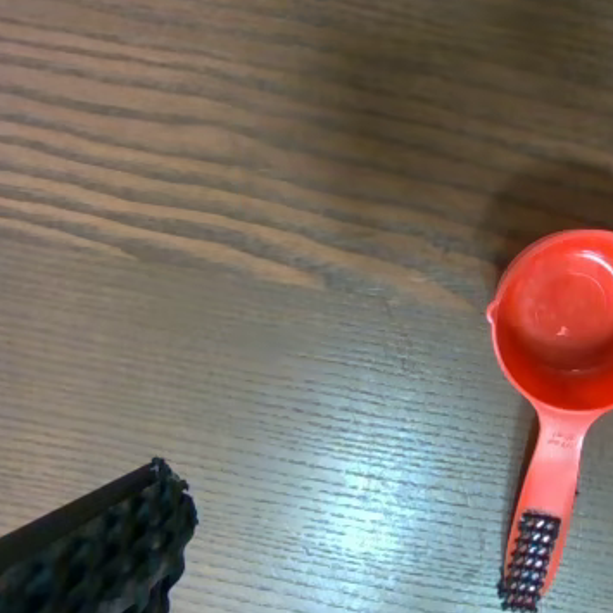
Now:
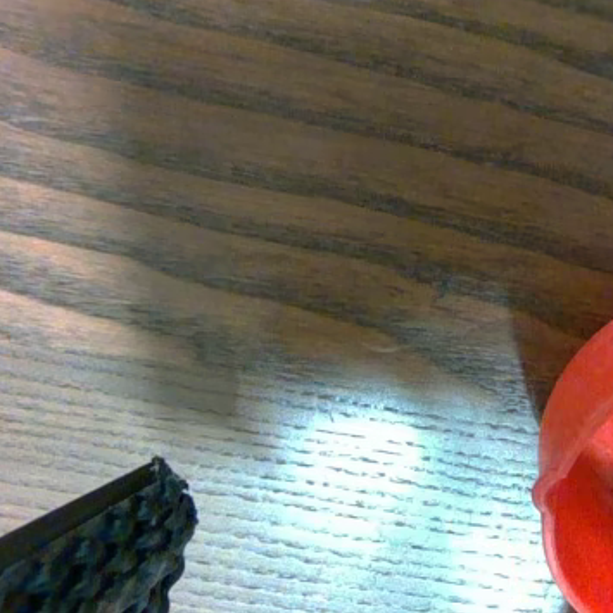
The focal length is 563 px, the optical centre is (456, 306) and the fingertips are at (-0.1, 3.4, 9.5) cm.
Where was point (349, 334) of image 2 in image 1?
[401, 272]
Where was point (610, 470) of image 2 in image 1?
[527, 335]
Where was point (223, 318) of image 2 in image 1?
[340, 264]
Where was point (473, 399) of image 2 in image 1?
[463, 307]
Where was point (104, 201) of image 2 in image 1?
[290, 207]
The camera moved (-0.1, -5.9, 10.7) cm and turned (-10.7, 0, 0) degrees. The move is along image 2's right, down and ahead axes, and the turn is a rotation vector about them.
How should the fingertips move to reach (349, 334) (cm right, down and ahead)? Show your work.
In image 1: (401, 272)
Lens distortion: small
Corrected for the turn = (401, 272) rotated by (10.7, 0, 0) degrees = (399, 164)
Disparity in y = 164 - 334 = -170 px
Pixels from centre = 164 - 306 = -142 px
Depth = (focal length * move down - pixels from centre * move ahead) / disparity = (563 * (-5.9) - (-142) * 10.7) / (-170) = (-3321.7 - (-1519.4)) / (-170) = -1802.3 / (-170) = 10.6 cm
Right of the camera = (x - centre x) * depth / focal length = (349 - 456) * 10.6 / 563 = -2.0 cm
Down from the camera = (y - centre y) * depth / focal length = (334 - 306) * 10.6 / 563 = 0.5 cm
From the fingertips = (right, down, depth) - fingertips = (-2.0, 0.5, 10.6) - (-0.1, 3.4, 9.5) = (-1.9, -2.9, 1.1) cm
Would closing now pinch that exact spot? no
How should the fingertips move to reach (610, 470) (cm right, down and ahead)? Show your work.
In image 1: (527, 335)
Lens distortion: small
Corrected for the turn = (527, 335) rotated by (10.7, 0, 0) degrees = (528, 229)
Disparity in y = 229 - 470 = -241 px
Pixels from centre = 229 - 306 = -77 px
Depth = (focal length * move down - pixels from centre * move ahead) / disparity = (563 * (-5.9) - (-77) * 10.7) / (-241) = (-3321.7 - (-823.9)) / (-241) = -2497.8 / (-241) = 10.4 cm
Right of the camera = (x - centre x) * depth / focal length = (610 - 456) * 10.4 / 563 = 2.8 cm
Down from the camera = (y - centre y) * depth / focal length = (470 - 306) * 10.4 / 563 = 3.0 cm
From the fingertips = (right, down, depth) - fingertips = (2.8, 3.0, 10.4) - (-0.1, 3.4, 9.5) = (2.9, -0.4, 0.9) cm
Would closing now pinch that exact spot? maybe
